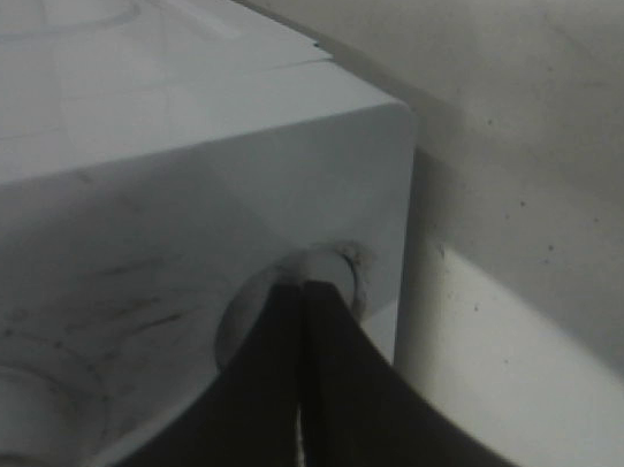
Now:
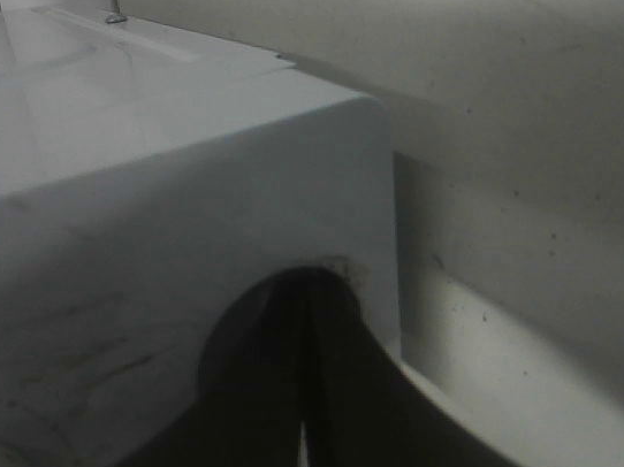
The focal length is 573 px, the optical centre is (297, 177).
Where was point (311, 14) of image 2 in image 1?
[350, 1]
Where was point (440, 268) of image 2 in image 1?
[441, 258]
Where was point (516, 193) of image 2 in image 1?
[522, 205]
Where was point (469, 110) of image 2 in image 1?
[489, 122]
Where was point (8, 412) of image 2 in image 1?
[54, 351]
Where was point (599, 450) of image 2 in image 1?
[561, 439]
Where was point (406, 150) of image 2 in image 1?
[425, 146]
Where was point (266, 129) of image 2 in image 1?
[303, 125]
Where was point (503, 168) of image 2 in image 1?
[514, 180]
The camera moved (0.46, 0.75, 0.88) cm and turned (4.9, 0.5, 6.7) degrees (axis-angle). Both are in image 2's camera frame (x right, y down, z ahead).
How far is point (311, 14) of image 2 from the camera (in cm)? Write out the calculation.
Same point in image 1: (350, 1)
Lens distortion: small
Without the rotation = (350, 1) rotated by (-4.9, -0.5, -6.7) degrees = (326, 49)
Parallax in y = 49 − 14 = 35 px
Pixels from centre = 49 − 177 = -128 px
Depth = (focal length × move down − pixels from centre × move ahead) / parallax = (573 × 0.75 − (-128) × 0.88) / 35 = (429.75 − (-112.64)) / 35 = 542.39 / 35 = 15.5 cm
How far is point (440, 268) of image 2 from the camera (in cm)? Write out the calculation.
Same point in image 1: (441, 258)
Lens distortion: small
Without the rotation = (441, 258) rotated by (-4.9, -0.5, -6.7) degrees = (449, 291)
Parallax in y = 291 − 268 = 23 px
Pixels from centre = 291 − 177 = 114 px
Depth = (focal length × move down − pixels from centre × move ahead) / parallax = (573 × 0.75 − 114 × 0.88) / 23 = (429.75 − 100.32) / 23 = 329.43 / 23 = 14.3 cm
